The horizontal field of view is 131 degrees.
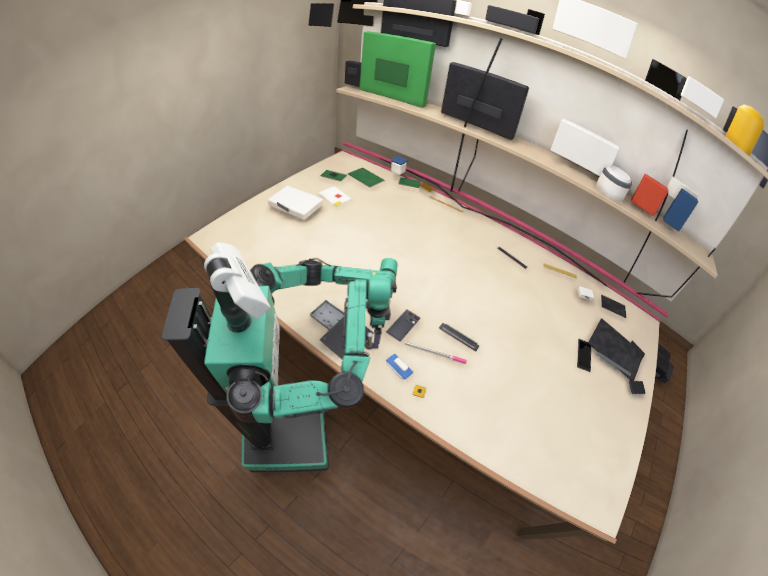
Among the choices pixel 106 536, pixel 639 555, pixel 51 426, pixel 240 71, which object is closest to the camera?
pixel 106 536

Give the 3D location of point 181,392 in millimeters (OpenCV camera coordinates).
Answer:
(-1312, 677, 1830)

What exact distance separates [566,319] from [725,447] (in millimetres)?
1698

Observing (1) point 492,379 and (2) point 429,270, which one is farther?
(2) point 429,270

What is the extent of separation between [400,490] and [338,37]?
3.955 metres

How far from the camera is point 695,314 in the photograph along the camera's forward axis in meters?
2.162

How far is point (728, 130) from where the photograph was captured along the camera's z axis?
90.7cm

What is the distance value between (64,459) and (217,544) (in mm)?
1291

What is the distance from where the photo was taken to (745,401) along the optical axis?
1.240 m

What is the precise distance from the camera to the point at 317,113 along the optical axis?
327.2cm

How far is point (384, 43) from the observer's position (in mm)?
1736

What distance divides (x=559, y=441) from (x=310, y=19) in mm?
3159

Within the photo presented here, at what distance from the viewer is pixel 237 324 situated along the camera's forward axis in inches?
31.12

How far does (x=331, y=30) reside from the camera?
2676 mm

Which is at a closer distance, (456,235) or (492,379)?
(492,379)

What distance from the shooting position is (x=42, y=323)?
5.552 ft

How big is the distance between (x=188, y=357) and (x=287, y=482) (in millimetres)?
1193

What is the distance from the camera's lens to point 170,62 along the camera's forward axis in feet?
5.574

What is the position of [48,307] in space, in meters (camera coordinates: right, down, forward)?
(-2.668, 0.155, 1.711)

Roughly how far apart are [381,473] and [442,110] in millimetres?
2157

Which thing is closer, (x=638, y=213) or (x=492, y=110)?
(x=638, y=213)

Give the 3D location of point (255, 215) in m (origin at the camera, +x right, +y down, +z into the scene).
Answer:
(-0.738, -0.416, 1.802)

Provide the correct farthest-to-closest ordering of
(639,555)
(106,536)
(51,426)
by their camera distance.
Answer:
(51,426) → (639,555) → (106,536)
